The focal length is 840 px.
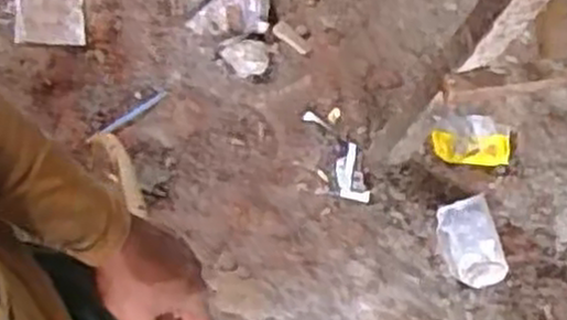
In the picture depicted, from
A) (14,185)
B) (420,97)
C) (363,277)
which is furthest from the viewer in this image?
(363,277)

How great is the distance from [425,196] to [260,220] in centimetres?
29.7

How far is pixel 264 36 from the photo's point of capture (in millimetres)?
1563

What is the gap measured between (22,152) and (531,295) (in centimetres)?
113.5

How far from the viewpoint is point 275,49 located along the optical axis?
1560 millimetres

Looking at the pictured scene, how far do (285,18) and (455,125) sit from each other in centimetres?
37.6

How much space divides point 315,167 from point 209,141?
0.193 m

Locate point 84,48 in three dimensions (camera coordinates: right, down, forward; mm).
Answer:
(-362, -203, 1514)

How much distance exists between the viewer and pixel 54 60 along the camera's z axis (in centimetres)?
149.4

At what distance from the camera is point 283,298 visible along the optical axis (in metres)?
1.400

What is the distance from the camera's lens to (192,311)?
2.026 feet

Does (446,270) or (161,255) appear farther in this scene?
(446,270)

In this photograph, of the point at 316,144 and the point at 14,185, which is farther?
the point at 316,144

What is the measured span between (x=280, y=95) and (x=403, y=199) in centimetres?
29.1

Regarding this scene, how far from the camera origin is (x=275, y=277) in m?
1.416

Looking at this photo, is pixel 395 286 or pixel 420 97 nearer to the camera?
pixel 420 97

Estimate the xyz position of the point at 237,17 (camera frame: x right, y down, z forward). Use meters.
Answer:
(-0.087, -0.268, 1.562)

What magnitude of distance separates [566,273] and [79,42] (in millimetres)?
955

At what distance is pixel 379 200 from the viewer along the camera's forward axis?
4.856 ft

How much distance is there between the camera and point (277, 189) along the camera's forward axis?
4.847 ft

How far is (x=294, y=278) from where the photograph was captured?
1.419 metres

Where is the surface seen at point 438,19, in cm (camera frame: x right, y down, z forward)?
(29.8, -27.0, 159.8)

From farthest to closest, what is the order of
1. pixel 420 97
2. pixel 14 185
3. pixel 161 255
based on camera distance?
pixel 420 97, pixel 161 255, pixel 14 185
